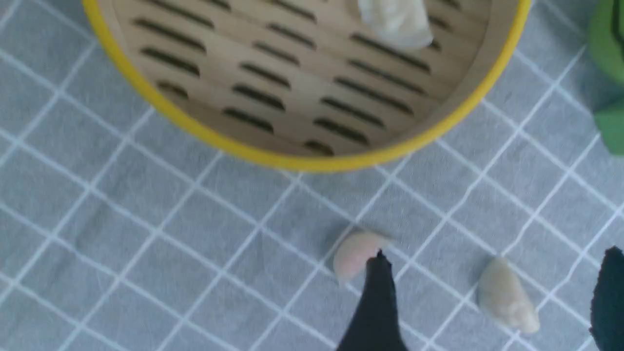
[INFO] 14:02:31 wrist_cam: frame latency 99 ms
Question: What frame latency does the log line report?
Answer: The log reports a frame latency of 99 ms.

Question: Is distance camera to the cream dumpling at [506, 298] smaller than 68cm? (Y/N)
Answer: Y

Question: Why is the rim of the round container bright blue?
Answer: The rim isn't blue; it is yellow.

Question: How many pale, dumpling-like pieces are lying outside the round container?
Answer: There are two pale pieces outside the container.

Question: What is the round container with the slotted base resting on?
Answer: A grey surface with white crossing lines

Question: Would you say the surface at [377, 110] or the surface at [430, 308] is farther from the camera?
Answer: the surface at [430, 308]

